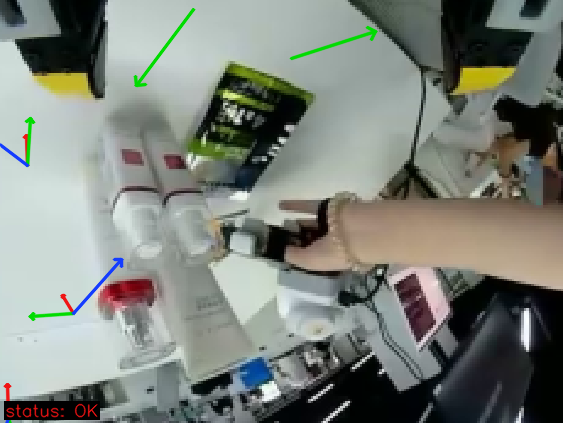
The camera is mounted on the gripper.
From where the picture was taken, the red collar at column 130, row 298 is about 17 centimetres away.
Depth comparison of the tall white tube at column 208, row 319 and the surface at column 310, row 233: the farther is the surface at column 310, row 233.
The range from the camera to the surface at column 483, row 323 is 69 centimetres.
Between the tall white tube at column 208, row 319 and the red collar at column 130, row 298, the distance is 6 centimetres.
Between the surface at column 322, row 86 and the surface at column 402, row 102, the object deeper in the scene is the surface at column 402, row 102.
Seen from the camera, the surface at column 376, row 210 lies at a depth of 25 centimetres.
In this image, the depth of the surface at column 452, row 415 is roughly 44 centimetres.
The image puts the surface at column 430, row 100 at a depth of 44 centimetres.
